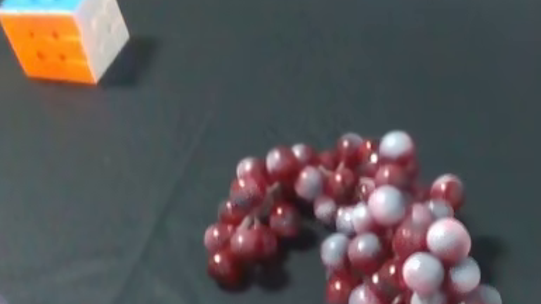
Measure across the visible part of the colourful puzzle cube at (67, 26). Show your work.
Actual size ≈ 7.7 cm
Edge pixels: (2, 26), (125, 26)
Size in the image = 125 - 2 = 123 px
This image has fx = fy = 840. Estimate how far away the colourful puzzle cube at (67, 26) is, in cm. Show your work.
Depth = focal length × actual size / size in the image = 840 × 7.7 / 123 = 52.6 cm
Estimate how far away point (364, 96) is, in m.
0.569
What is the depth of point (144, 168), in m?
0.519
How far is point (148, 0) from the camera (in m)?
0.618
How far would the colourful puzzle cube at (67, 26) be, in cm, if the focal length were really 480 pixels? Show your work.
Depth = focal length × actual size / size in the image = 480 × 7.7 / 123 = 30.0 cm
